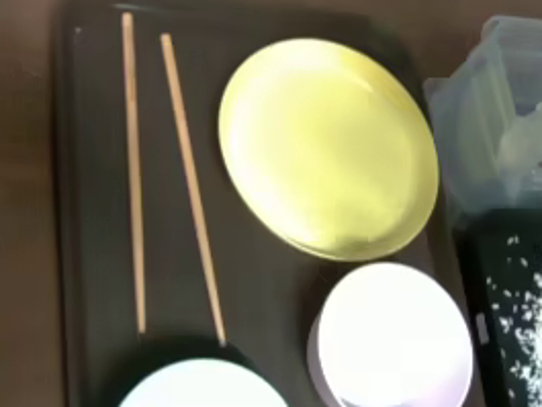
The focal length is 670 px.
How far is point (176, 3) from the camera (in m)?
0.507
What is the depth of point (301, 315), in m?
0.480
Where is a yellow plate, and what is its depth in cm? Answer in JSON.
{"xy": [326, 142], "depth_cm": 52.6}
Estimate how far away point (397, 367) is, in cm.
49.3
